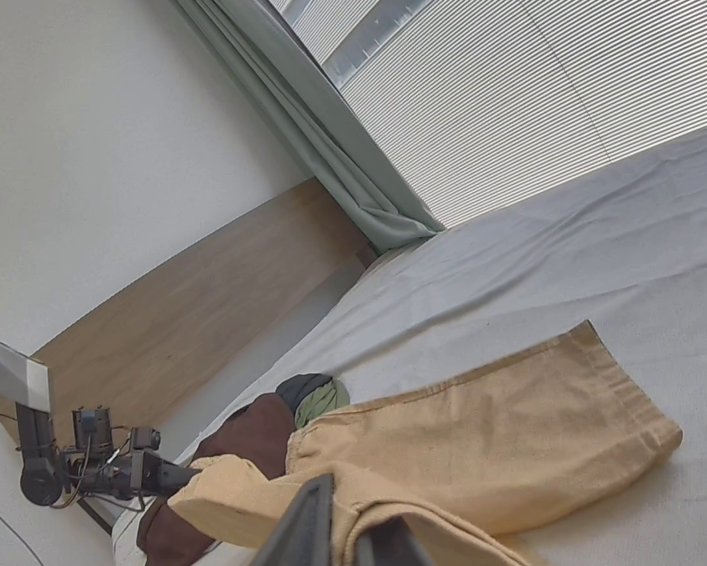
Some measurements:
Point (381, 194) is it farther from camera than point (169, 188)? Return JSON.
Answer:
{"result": true}
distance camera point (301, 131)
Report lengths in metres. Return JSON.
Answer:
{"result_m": 1.34}
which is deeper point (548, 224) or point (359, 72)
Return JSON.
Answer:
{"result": "point (359, 72)"}
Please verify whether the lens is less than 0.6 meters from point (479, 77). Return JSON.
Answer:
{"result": false}
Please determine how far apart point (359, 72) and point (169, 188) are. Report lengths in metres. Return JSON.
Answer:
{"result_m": 0.86}
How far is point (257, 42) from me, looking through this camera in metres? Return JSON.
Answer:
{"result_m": 1.21}
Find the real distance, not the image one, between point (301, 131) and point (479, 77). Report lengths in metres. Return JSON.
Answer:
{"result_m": 0.72}
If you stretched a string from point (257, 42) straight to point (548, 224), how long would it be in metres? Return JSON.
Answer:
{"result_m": 1.30}
